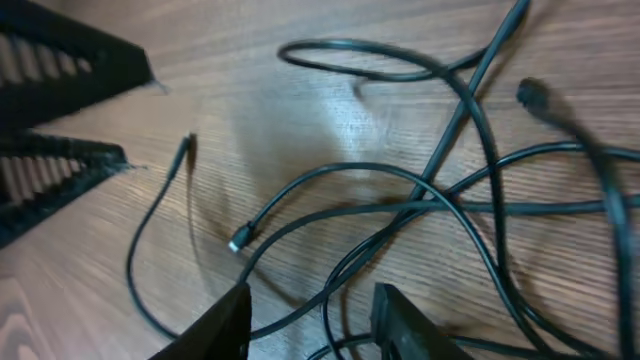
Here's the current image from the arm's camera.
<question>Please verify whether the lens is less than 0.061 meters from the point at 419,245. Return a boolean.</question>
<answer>False</answer>
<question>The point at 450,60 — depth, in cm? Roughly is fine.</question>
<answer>Approximately 15 centimeters.</answer>
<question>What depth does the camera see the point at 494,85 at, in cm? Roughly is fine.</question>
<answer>Approximately 14 centimeters.</answer>
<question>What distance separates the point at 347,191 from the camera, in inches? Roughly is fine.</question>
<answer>Approximately 7 inches.</answer>
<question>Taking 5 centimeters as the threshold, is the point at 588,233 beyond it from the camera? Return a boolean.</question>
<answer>True</answer>
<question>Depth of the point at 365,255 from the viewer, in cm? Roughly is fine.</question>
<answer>Approximately 16 centimeters.</answer>
